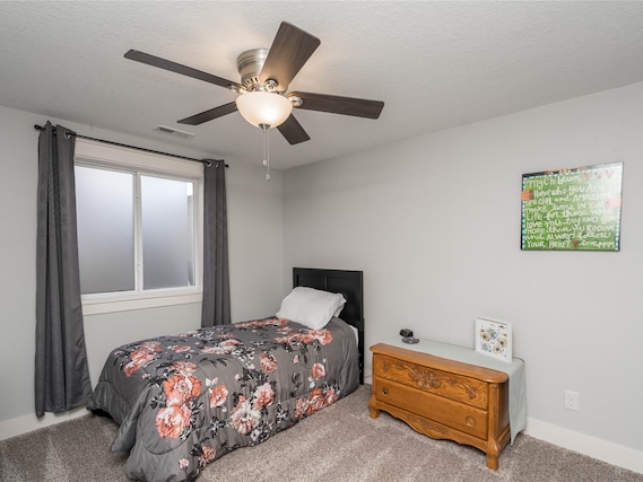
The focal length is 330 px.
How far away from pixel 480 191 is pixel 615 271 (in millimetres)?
993

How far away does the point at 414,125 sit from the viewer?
2.71 m

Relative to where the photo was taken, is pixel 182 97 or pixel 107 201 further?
pixel 107 201

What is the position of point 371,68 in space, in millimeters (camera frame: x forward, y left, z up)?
(1856, -280, 968)

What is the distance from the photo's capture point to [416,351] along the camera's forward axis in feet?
8.34

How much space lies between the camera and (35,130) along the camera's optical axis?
8.36ft

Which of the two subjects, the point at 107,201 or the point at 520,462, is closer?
the point at 520,462

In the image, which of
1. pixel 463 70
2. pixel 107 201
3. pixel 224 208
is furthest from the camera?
pixel 224 208

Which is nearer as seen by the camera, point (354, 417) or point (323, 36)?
point (323, 36)

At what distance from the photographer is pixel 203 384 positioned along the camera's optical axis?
83.4 inches

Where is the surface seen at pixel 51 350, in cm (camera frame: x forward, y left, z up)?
(254, 202, -82)

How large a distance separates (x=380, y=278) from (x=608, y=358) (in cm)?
176

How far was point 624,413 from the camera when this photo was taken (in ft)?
6.58

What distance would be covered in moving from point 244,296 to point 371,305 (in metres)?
1.48

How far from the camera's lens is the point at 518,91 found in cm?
213

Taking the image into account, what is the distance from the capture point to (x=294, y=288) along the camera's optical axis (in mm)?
3892

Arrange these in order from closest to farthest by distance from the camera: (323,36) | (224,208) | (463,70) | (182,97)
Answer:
1. (323,36)
2. (463,70)
3. (182,97)
4. (224,208)

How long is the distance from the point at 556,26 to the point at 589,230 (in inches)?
50.7

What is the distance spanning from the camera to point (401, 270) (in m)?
3.10

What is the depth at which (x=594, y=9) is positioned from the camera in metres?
1.38

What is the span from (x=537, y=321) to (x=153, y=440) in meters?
2.58

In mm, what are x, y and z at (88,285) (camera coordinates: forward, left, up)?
(2901, 2000, -379)

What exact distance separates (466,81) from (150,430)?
275 cm
